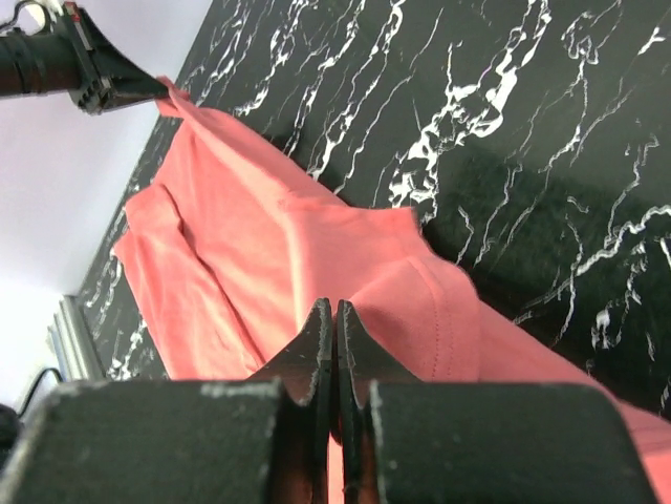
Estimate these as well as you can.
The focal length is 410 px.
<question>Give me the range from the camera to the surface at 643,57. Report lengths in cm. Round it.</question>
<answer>approx. 24 centimeters</answer>
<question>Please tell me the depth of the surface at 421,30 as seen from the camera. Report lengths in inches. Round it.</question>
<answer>approx. 14 inches</answer>
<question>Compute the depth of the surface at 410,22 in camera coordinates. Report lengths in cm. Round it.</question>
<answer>approx. 35 centimeters</answer>
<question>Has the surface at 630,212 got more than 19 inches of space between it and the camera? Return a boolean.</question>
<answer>false</answer>
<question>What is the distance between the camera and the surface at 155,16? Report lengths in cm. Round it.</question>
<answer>approx. 61 centimeters</answer>
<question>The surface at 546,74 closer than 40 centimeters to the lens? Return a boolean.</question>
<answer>true</answer>
